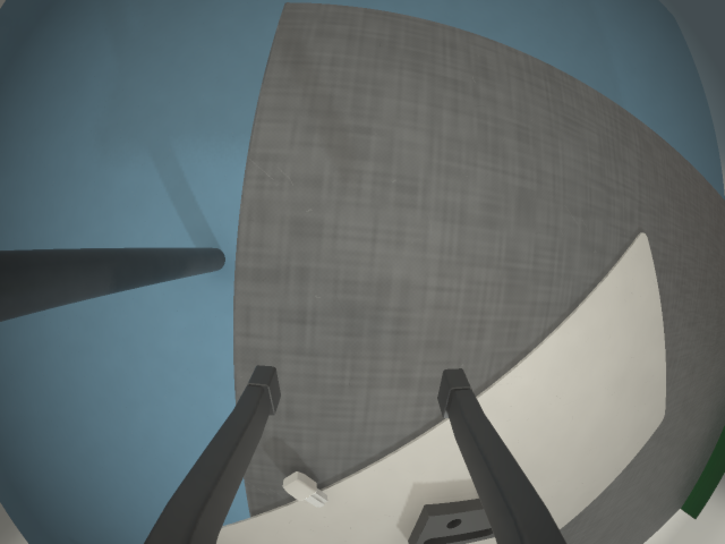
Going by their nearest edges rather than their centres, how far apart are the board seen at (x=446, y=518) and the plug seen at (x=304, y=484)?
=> 0.09m
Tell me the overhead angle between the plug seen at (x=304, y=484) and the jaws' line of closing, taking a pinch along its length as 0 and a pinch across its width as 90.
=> 49°
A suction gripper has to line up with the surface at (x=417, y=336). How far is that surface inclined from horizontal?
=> 0°
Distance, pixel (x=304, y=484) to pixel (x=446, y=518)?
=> 0.13m
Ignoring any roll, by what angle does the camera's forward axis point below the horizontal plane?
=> 82°
